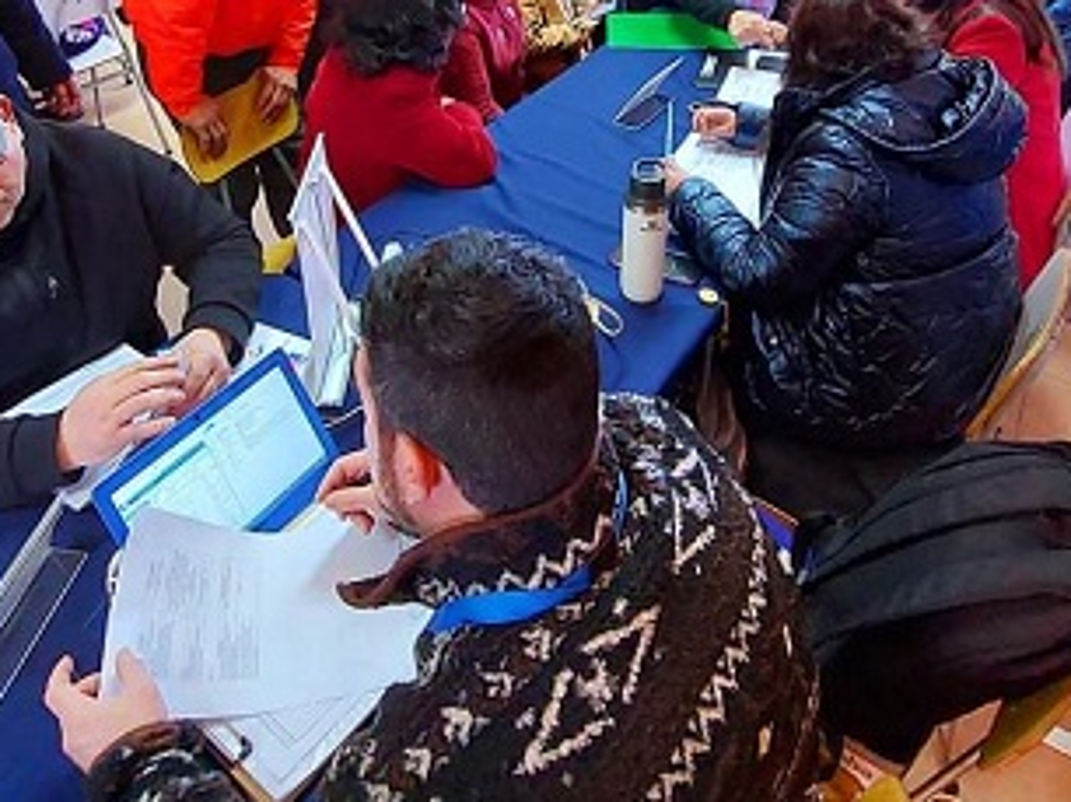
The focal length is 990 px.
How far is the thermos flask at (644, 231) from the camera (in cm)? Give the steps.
Edges: (650, 158), (639, 305)
Physical span ≈ 24.0 cm
Span in the image = √((650 − 639)² + (305 − 158)²) = 147 px
Distance from the camera = focal length × physical span ÷ span in the image = 990 × 24.0 ÷ 147 = 161.6 cm
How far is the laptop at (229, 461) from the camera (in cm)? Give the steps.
Edges: (116, 547), (312, 404)
Physical span ≈ 28.9 cm
Span in the image = √((312 − 116)² + (547 − 404)²) = 243 px
Distance from the camera = focal length × physical span ÷ span in the image = 990 × 28.9 ÷ 243 = 117.7 cm
